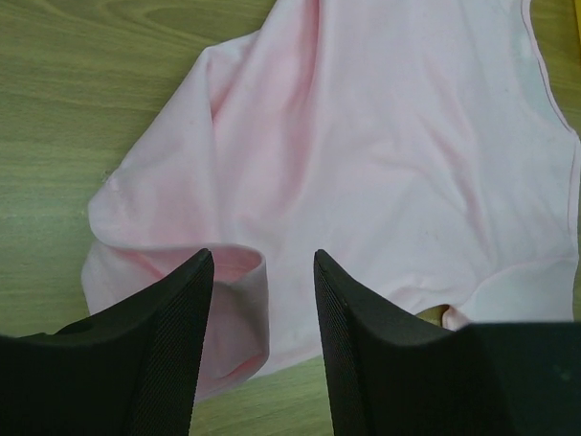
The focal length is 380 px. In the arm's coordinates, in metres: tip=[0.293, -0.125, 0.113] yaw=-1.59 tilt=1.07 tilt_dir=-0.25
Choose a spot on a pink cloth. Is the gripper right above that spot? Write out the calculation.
Pink cloth: pixel (384, 128)
Spot straight below the gripper: (208, 261)
Gap right in the image ≈ 0.140 m
Gap up in the image ≈ 0.108 m
Image right, in the arm's axes = (cos(yaw), sin(yaw)) = (cos(-1.59), sin(-1.59)) = (-0.019, -1.000)
Image up, in the arm's axes = (-sin(yaw), cos(yaw)) = (1.000, -0.019)
Move = gap right * image right + gap up * image up = 0.140 * (-0.019, -1.000) + 0.108 * (1.000, -0.019) = (0.105, -0.142) m
New position = tip + move = (0.293, -0.125) + (0.105, -0.142) = (0.398, -0.267) m
Distance to move = sqrt(0.105^2 + (-0.142)^2) = 0.177 m
Lined up (within 0.02 m)? 0.177 >= 0.02, so no
